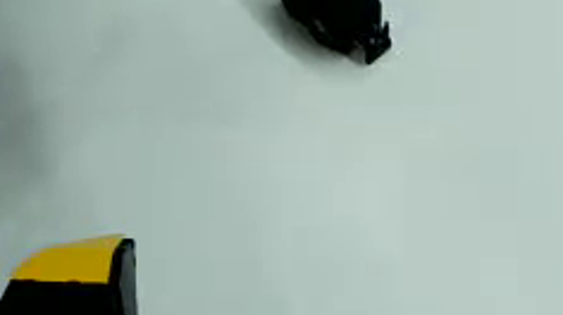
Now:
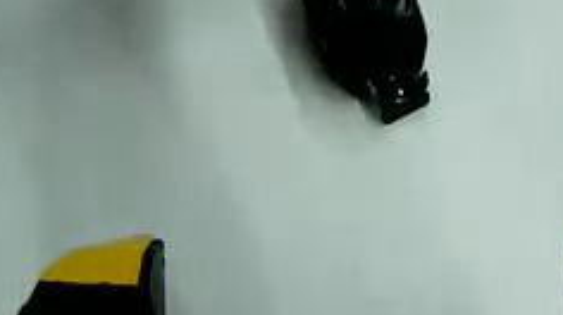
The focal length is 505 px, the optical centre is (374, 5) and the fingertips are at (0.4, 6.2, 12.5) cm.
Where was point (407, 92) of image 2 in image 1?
[377, 39]
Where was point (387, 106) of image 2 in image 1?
[368, 49]
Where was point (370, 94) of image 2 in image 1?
[355, 46]
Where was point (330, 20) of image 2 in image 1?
[322, 5]
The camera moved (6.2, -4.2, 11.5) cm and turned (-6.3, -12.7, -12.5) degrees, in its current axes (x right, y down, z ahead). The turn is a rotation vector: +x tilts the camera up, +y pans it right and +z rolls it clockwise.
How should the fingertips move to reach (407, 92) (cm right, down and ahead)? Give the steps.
In image 1: (377, 39)
Lens distortion: small
Without the rotation = (377, 39) rotated by (6.3, 12.7, 12.5) degrees = (488, -4)
Shift in y = -4 − 92 = -96 px
Pixels from centre = -4 − 5 = -9 px
Depth = (focal length × move down − pixels from centre × move ahead) / shift = (505 × (-4.2) − (-9) × 11.5) / (-96) = (-2121 − (-103.5)) / (-96) = -2017.5 / (-96) = 21.0 cm
Right of the camera = (x − centre x) × depth / focal length = (407 − 374) × 21.0 / 505 = 1.4 cm
Down from the camera = (y − centre y) × depth / focal length = (92 − 5) × 21.0 / 505 = 3.6 cm
Offset = (right, down, depth) − fingertips = (1.4, 3.6, 21.0) − (0.4, 6.2, 12.5) = (1.0, -2.6, 8.5) cm
Between the fingers? no
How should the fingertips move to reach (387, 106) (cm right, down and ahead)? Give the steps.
In image 1: (368, 49)
Lens distortion: small
Without the rotation = (368, 49) rotated by (6.3, 12.7, 12.5) degrees = (477, 4)
Shift in y = 4 − 106 = -102 px
Pixels from centre = 4 − 5 = -1 px
Depth = (focal length × move down − pixels from centre × move ahead) / shift = (505 × (-4.2) − (-1) × 11.5) / (-102) = (-2121 − (-11.5)) / (-102) = -2109.5 / (-102) = 20.7 cm
Right of the camera = (x − centre x) × depth / focal length = (387 − 374) × 20.7 / 505 = 0.5 cm
Down from the camera = (y − centre y) × depth / focal length = (106 − 5) × 20.7 / 505 = 4.1 cm
Offset = (right, down, depth) − fingertips = (0.5, 4.1, 20.7) − (0.4, 6.2, 12.5) = (0.1, -2.1, 8.2) cm
Between the fingers? no
